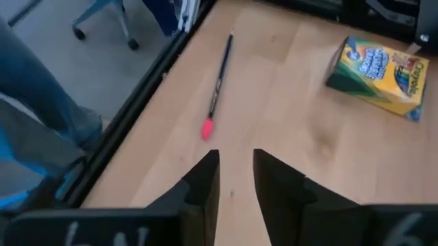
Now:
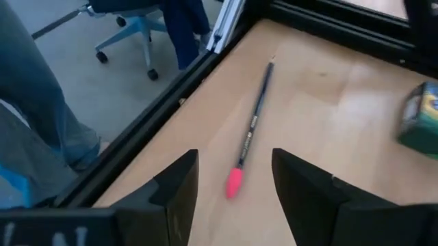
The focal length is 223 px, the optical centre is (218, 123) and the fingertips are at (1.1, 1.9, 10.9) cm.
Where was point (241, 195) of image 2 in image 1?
[213, 137]
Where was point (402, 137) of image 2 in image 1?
[328, 82]
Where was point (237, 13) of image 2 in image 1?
out of view
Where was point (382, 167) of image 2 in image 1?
[314, 106]
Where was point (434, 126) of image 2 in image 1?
[346, 71]
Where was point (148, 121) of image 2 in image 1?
[140, 95]
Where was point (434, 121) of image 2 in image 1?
[346, 68]
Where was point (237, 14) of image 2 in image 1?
out of view
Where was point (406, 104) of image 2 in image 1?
[336, 54]
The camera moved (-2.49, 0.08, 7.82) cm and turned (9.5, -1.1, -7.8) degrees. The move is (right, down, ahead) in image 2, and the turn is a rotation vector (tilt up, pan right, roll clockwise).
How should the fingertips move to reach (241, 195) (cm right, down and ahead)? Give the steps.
Same point in image 1: (213, 137)
Lens distortion: small
With the camera's turn undone = (213, 137) rotated by (-9.5, 1.1, 7.8) degrees = (213, 174)
Disparity in x = 213 - 241 = -28 px
Pixels from centre = 213 - 218 = -5 px
Depth = (focal length * move right - pixels from centre * move ahead) / disparity = (223 * (-2.49) - (-5) * 7.82) / (-28) = (-555.27 - (-39.1)) / (-28) = -516.17 / (-28) = 18.4 cm
Right of the camera = (x - centre x) * depth / focal length = (241 - 218) * 18.4 / 223 = 1.9 cm
Down from the camera = (y - centre y) * depth / focal length = (195 - 123) * 18.4 / 223 = 5.9 cm
From the fingertips = (right, down, depth) - fingertips = (1.9, 5.9, 18.4) - (1.1, 1.9, 10.9) = (0.8, 4.0, 7.5) cm
If I closed now, would that point be between the fingertips? no
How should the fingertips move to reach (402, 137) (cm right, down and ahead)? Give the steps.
Same point in image 1: (328, 82)
Lens distortion: small
With the camera's turn undone = (328, 82) rotated by (-9.5, 1.1, 7.8) degrees = (334, 135)
Disparity in x = 334 - 402 = -68 px
Pixels from centre = 334 - 218 = 116 px
Depth = (focal length * move right - pixels from centre * move ahead) / disparity = (223 * (-2.49) - 116 * 7.82) / (-68) = (-555.27 - 907.12) / (-68) = -1462.39 / (-68) = 21.5 cm
Right of the camera ~ 18.0 cm
Down from the camera ~ 1.4 cm
From the fingertips = (right, down, depth) - fingertips = (18.0, 1.4, 21.5) - (1.1, 1.9, 10.9) = (16.9, -0.5, 10.6) cm
If I closed now, would that point be between the fingertips? no
